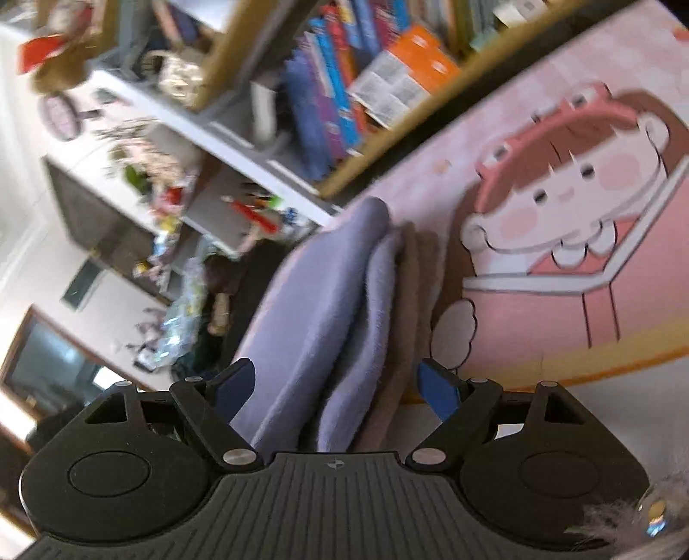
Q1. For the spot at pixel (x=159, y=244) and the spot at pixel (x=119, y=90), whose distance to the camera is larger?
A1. The spot at pixel (x=159, y=244).

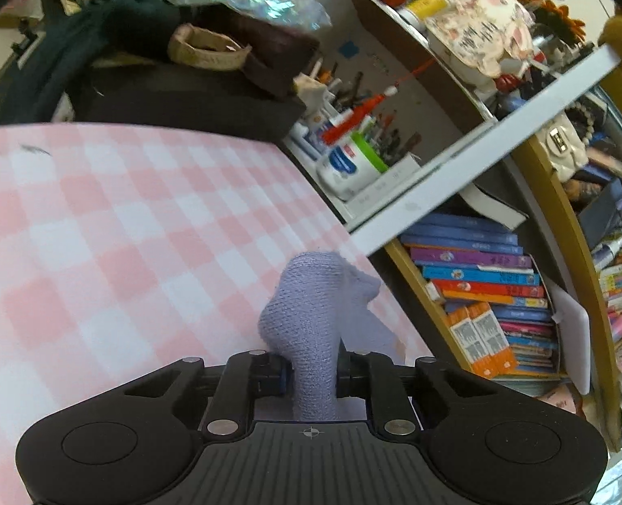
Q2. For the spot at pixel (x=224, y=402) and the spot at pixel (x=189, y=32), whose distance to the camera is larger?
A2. The spot at pixel (x=189, y=32).

